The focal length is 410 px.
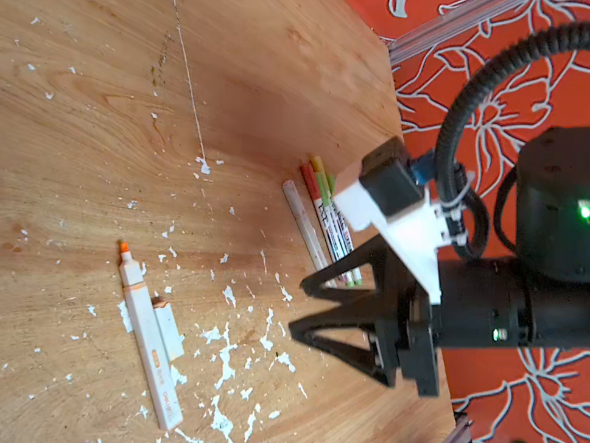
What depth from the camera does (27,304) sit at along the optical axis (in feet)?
0.742

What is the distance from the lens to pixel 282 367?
38.7 centimetres

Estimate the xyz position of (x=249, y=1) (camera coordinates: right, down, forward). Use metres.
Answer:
(-0.053, -0.236, 0.477)

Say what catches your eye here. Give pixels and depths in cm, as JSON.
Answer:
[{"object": "uncapped orange-tipped pen", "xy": [150, 342], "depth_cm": 27.1}]

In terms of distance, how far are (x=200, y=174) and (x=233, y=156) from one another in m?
0.050

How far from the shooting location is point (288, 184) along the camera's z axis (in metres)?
0.449

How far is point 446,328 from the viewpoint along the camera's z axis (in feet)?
0.864

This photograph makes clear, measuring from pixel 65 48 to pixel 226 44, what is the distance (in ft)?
0.591

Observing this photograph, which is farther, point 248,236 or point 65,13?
point 248,236

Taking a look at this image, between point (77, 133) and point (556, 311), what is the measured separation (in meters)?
0.317

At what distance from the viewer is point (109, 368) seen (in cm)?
25.5

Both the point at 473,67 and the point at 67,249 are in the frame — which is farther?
the point at 473,67

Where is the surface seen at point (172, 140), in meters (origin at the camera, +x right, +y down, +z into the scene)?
(-0.100, -0.062, 0.338)

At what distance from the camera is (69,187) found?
10.23 inches

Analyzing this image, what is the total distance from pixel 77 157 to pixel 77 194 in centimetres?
2.3

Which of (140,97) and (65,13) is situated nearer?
(65,13)

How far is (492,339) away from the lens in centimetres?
25.7

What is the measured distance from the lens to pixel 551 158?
21.8 centimetres
